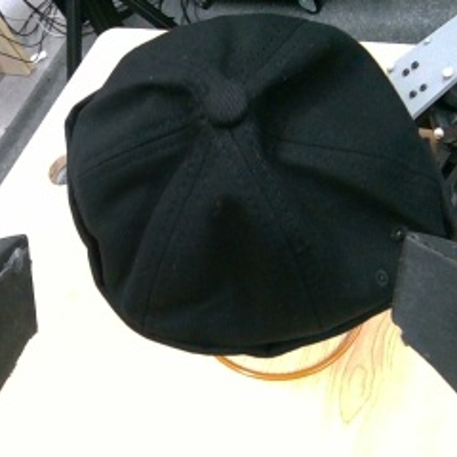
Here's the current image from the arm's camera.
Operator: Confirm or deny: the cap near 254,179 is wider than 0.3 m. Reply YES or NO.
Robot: NO
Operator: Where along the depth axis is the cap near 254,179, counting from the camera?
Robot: Approximately 0.157 m.
